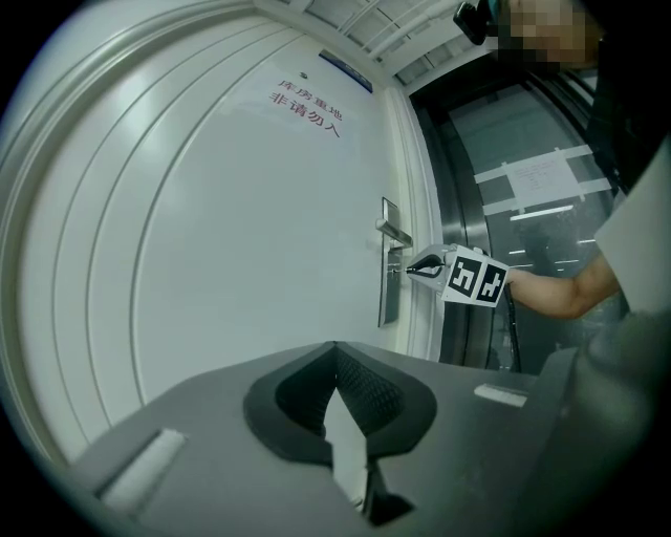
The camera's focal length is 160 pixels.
[request] I'm checking: the surface at 360,355 further than 20 centimeters from the camera? Reply YES or NO.
[reply] NO
[request] Along the viewing direction, how far away is the plate located at 388,287? [cm] No need to be exact.
[reply] About 36 centimeters from the camera.
[request] How far does the plate located at 388,287 sit from the surface at 272,231? [cm] No need to be exact.
[reply] I get 28 centimeters.
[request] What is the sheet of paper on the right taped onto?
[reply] A dark glass panel
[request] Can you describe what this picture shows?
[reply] A fisheye view shows a white door with red Chinese lettering and a metal handle, while a person on the right holds a gripper with black-and-white square markers up near the lock.
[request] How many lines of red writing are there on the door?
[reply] There are two lines of red writing.
